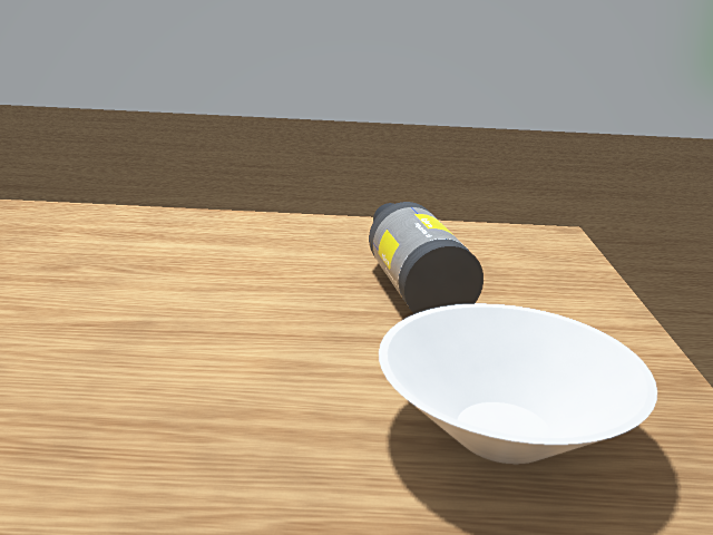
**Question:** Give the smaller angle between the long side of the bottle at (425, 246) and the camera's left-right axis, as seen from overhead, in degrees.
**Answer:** 77°

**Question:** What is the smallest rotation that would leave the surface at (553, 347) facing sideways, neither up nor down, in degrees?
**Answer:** 45°

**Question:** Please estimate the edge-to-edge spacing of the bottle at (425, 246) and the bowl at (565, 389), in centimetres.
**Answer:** 6.5 cm

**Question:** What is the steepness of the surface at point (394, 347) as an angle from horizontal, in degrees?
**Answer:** 44°

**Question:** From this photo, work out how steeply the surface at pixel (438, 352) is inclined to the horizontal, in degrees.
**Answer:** 45°

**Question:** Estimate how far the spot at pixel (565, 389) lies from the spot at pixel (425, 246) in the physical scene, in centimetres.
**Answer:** 15.1 cm

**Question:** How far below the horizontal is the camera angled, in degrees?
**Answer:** 22°

